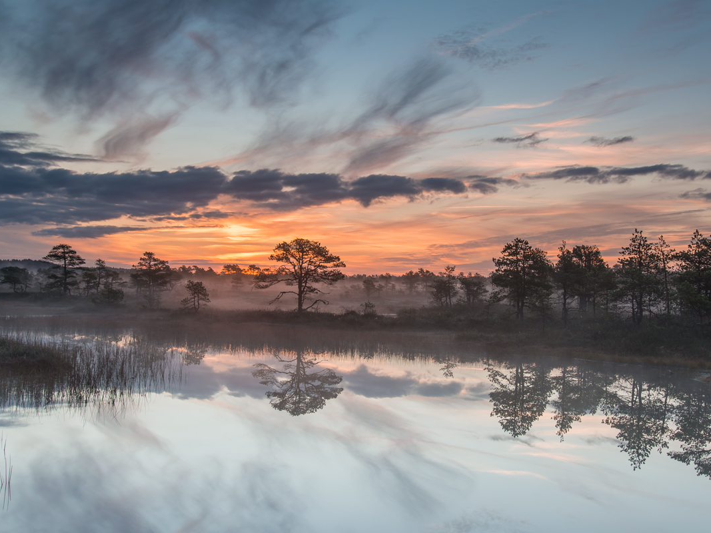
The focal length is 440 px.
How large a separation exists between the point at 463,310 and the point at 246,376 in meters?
30.6

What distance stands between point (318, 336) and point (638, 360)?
70.9 ft

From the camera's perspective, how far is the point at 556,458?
9.66 m

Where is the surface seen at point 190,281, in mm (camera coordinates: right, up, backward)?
(-17751, -1650, -50119)

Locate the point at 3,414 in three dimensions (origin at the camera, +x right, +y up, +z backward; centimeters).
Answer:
(-903, -384, -1234)

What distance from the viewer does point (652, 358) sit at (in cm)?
2262

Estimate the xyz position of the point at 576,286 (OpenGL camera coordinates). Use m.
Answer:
(19.85, -1.83, -38.00)

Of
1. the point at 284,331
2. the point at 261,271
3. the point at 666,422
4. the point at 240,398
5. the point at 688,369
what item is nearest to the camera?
the point at 666,422

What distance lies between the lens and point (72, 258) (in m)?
66.2

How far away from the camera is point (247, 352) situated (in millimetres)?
26680

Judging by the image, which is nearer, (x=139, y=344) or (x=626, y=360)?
(x=626, y=360)

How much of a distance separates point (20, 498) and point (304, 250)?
38.4m

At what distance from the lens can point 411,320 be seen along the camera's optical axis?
1621 inches

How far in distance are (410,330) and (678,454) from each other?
29300 mm

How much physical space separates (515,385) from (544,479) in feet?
31.4

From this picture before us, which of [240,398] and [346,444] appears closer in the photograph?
[346,444]

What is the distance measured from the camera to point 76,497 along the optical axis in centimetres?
780

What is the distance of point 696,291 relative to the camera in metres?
25.2

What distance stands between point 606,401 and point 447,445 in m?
8.10

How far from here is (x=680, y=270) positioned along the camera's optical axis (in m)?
26.8

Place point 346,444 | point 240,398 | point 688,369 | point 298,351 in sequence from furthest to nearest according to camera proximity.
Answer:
1. point 298,351
2. point 688,369
3. point 240,398
4. point 346,444

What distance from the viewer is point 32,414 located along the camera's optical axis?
12.5 metres

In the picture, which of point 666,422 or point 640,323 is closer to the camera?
point 666,422
